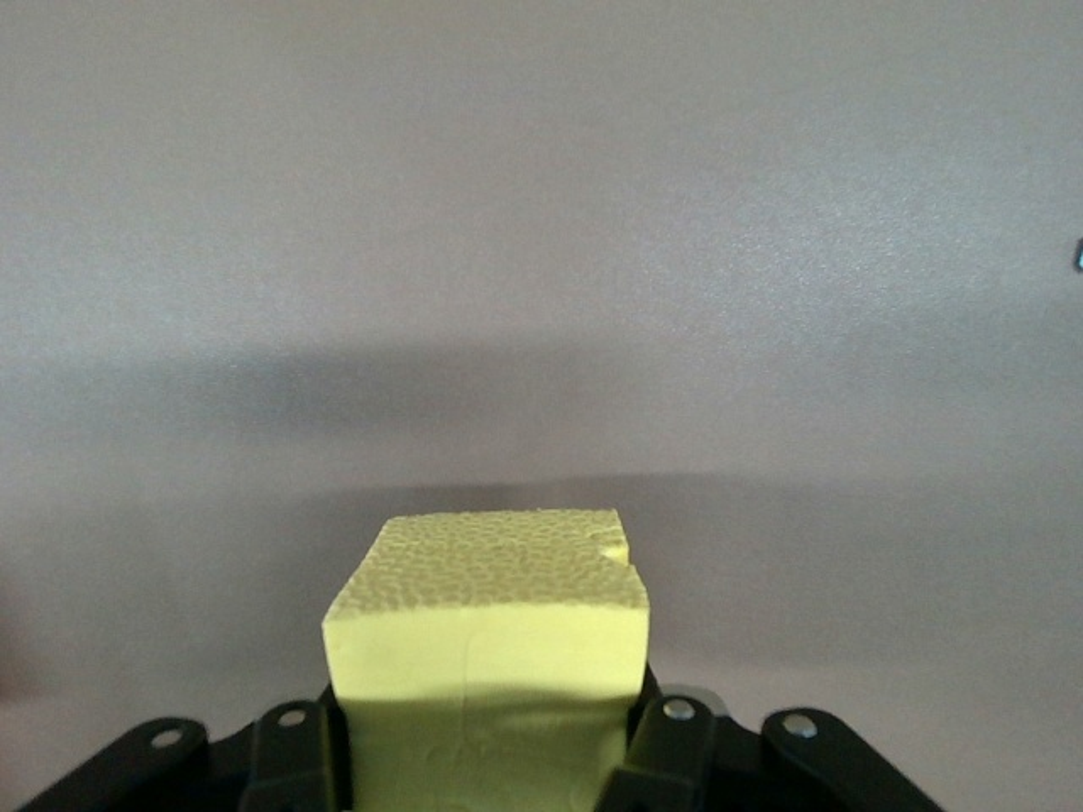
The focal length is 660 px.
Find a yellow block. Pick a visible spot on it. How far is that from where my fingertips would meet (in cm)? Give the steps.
Where the fingertips would meet: at (502, 647), depth: about 16.4 cm
Yellow block: at (486, 633), depth: about 11.4 cm
Ahead = object depth - fingertip depth = 11.4 - 16.4 = -5.0 cm
Right of the fingertips: about 0.1 cm
Down from the fingertips: about -2.0 cm
Straight-line distance = sqrt(ahead^2 + right^2 + down^2) = sqrt((-5.0)^2 + 0.1^2 + (-2.0)^2) = 5.4 cm
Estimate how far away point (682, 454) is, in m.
0.23
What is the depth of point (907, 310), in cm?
21.4
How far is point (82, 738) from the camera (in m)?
0.26
